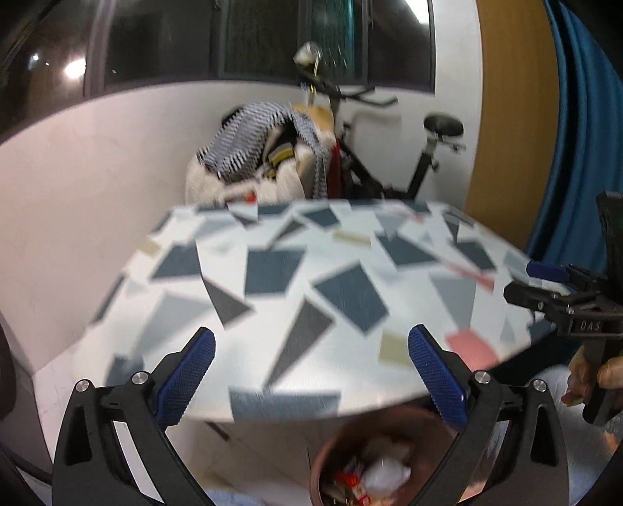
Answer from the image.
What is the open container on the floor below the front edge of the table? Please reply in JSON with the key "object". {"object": "trash bin"}
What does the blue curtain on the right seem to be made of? Some kind of fabric
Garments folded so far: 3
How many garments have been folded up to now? 3 garments
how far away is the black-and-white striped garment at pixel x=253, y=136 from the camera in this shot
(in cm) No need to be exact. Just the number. 86
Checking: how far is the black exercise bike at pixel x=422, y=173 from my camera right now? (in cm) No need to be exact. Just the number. 104
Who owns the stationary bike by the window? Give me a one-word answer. Unknown
